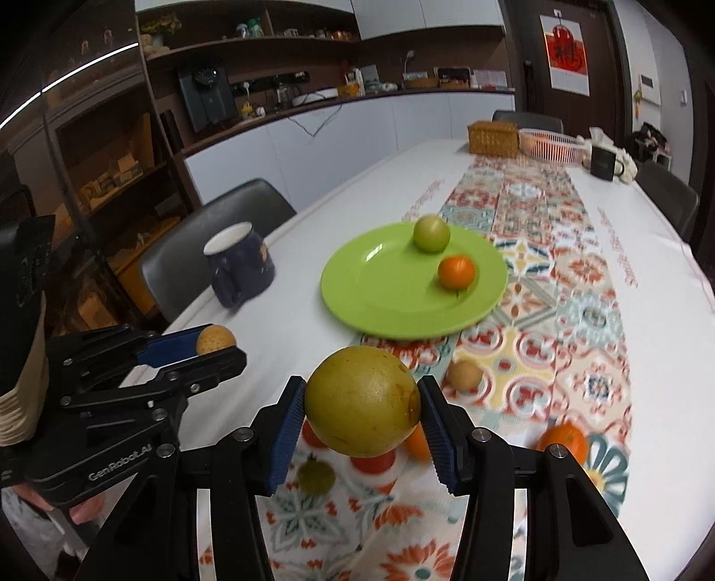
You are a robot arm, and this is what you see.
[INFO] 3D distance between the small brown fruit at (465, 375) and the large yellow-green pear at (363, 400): 12.8 cm
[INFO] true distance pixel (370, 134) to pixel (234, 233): 151.0 cm
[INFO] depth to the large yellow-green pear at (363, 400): 10.1 cm
